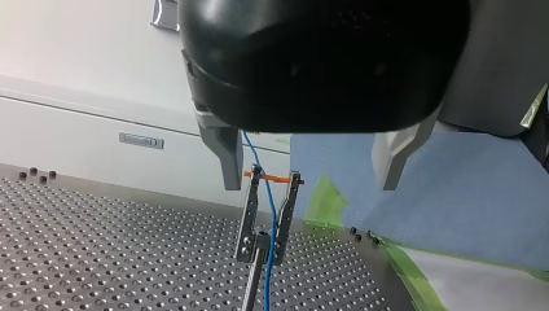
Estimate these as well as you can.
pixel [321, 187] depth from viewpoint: 68 cm
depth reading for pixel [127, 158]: 108 cm
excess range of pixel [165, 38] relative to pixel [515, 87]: 19 cm
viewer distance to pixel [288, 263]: 50 cm
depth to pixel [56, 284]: 36 cm
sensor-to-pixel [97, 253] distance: 43 cm
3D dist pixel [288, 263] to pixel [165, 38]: 103 cm
